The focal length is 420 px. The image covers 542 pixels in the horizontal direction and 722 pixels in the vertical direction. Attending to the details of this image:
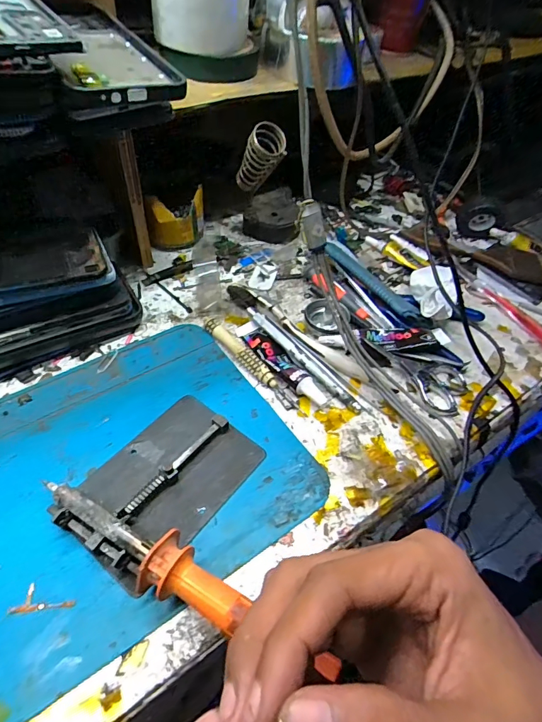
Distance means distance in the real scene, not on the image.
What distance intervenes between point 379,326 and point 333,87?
0.781ft

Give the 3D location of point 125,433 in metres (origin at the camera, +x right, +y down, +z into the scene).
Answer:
(-0.104, 0.052, 0.301)

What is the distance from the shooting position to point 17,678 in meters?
0.209

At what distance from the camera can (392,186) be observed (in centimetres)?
58.3

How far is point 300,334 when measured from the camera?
14.44 inches

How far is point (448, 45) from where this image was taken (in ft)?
1.638

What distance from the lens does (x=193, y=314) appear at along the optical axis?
1.288 ft

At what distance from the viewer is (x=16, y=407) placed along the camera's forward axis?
311mm

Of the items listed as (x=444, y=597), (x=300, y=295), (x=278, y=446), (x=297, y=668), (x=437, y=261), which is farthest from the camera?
(x=437, y=261)

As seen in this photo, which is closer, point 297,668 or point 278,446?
point 297,668

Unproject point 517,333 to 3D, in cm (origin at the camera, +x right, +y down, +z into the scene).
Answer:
(24.3, -2.7, 41.4)

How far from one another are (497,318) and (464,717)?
0.385m

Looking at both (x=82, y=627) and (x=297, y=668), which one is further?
(x=82, y=627)

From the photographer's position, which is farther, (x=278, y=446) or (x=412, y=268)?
(x=412, y=268)

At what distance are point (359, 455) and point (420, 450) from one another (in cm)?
4.8

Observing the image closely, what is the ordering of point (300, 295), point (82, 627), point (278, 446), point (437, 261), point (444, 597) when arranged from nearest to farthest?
point (444, 597) < point (82, 627) < point (278, 446) < point (300, 295) < point (437, 261)

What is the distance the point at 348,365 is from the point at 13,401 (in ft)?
0.861

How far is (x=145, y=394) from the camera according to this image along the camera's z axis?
32.6cm

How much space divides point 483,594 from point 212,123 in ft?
2.013

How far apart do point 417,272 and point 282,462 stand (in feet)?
0.841

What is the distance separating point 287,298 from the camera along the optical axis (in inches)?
16.50

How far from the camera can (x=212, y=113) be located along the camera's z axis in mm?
566

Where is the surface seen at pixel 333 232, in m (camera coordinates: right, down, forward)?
(0.075, -0.154, 0.503)
